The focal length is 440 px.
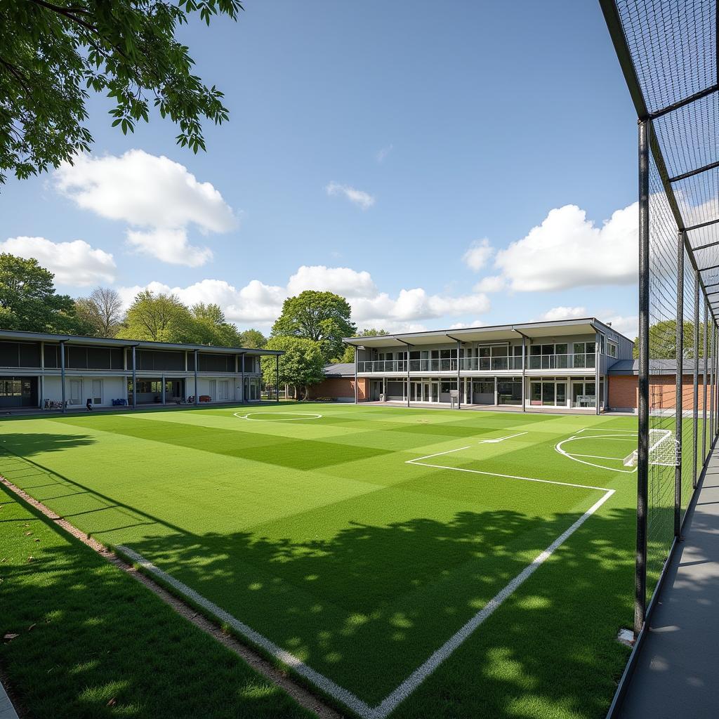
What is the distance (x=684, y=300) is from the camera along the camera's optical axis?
21.6 ft

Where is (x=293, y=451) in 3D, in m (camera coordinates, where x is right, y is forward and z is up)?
(-2.21, 14.96, -3.11)

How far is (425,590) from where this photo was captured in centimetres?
512

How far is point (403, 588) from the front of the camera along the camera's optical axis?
17.0 feet

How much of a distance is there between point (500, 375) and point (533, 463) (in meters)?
24.2

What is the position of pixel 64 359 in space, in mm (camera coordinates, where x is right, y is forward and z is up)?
(-23447, 35250, 28)

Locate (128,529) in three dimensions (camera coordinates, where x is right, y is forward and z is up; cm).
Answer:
(-380, 731, -279)

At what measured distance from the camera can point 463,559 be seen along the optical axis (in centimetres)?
600

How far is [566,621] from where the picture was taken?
4391 millimetres

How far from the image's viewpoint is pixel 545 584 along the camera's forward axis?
521 cm

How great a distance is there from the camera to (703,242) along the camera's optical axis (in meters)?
7.30

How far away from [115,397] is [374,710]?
41.9 m

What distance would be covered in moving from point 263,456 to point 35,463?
6.47 metres

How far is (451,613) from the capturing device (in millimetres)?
4613

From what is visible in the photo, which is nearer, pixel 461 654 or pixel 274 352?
pixel 461 654

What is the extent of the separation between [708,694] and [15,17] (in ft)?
26.0

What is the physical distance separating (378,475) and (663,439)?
37.6 ft

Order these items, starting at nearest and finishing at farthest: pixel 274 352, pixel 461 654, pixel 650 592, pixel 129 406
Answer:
pixel 461 654 → pixel 650 592 → pixel 129 406 → pixel 274 352

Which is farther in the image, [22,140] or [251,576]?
[22,140]

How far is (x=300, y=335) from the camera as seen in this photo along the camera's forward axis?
6881 centimetres

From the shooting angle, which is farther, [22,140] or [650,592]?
[22,140]

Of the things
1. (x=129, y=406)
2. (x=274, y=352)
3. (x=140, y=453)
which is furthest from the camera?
(x=274, y=352)

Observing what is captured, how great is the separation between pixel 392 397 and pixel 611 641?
41808mm
